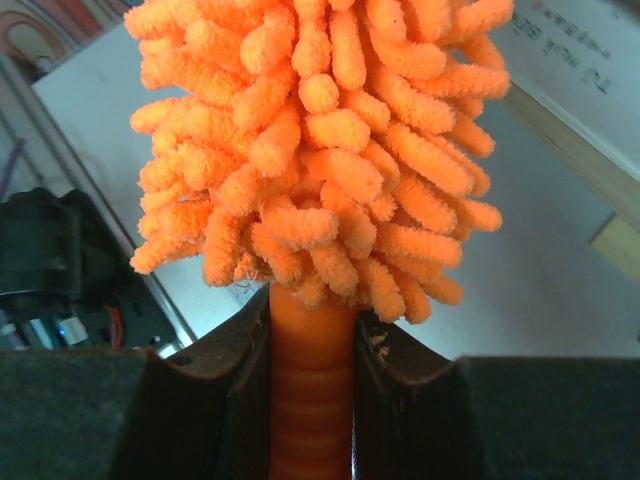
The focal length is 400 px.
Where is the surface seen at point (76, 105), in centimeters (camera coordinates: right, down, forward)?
(-28.1, -16.1, 45.5)

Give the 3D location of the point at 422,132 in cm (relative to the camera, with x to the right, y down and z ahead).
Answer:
(2.5, -2.7, 9.4)

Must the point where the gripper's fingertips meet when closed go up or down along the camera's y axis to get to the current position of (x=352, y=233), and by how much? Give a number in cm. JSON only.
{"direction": "up", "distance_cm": 2.0}

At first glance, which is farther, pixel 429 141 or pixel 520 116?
pixel 520 116

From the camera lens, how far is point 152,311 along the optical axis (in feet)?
1.277

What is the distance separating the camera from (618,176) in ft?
0.836

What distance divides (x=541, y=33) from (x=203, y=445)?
0.325m

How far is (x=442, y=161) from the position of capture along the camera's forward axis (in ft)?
0.292

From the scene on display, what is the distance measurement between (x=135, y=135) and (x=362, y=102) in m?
0.423

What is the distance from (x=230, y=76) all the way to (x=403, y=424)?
0.075 metres

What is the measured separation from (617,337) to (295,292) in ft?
1.252

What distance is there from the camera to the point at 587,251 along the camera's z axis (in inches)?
14.67

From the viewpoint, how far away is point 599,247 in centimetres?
37.1

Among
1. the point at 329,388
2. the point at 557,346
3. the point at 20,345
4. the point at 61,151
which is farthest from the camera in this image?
the point at 61,151

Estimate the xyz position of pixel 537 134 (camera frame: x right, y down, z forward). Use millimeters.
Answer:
(155, -78, 279)

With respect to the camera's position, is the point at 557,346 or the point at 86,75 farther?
the point at 86,75

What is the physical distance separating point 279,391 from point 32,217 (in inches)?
10.55

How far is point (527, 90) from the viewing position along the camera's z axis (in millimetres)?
267

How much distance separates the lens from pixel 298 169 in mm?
91

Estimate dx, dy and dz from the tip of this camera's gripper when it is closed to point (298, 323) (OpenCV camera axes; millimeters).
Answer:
(-4, 3, -46)

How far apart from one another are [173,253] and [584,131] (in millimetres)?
275

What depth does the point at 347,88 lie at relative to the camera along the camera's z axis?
0.282 ft

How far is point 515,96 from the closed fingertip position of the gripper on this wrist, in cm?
22.4

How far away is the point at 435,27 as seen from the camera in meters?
0.083

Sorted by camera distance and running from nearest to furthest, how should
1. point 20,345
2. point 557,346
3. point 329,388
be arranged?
point 329,388
point 557,346
point 20,345

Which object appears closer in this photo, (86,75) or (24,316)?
(24,316)

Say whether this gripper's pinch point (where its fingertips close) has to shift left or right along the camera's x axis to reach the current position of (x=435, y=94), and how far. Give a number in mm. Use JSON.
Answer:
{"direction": "right", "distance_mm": 29}
